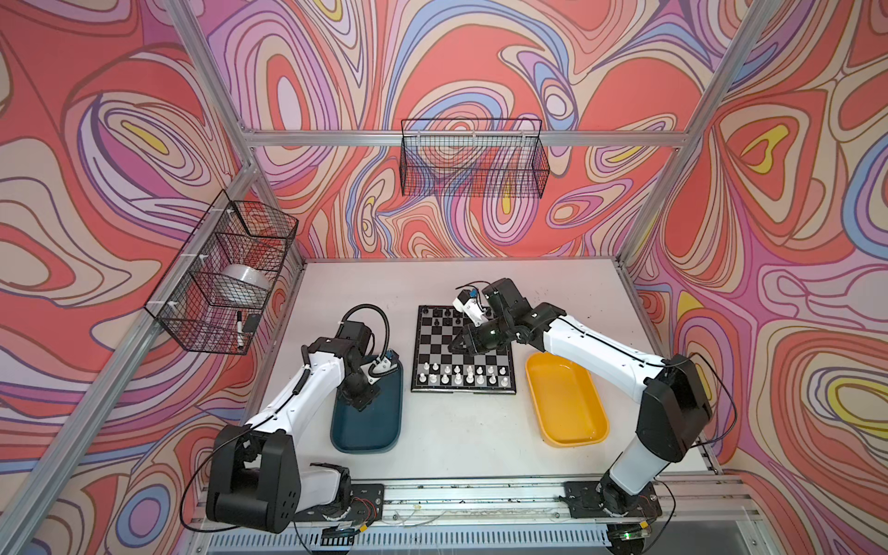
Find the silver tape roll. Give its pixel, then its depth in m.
(239, 277), 0.745 m
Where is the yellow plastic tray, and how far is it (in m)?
(570, 409), 0.897 m
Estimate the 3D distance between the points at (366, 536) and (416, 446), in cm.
20.6
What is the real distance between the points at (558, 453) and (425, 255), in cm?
77.6
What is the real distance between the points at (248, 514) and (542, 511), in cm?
59.5
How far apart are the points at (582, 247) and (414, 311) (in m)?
0.67
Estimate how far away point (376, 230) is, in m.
1.18
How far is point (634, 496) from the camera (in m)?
0.63
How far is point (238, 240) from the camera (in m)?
0.77
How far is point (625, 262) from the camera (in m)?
1.28
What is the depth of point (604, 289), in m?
1.17
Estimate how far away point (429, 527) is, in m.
0.72
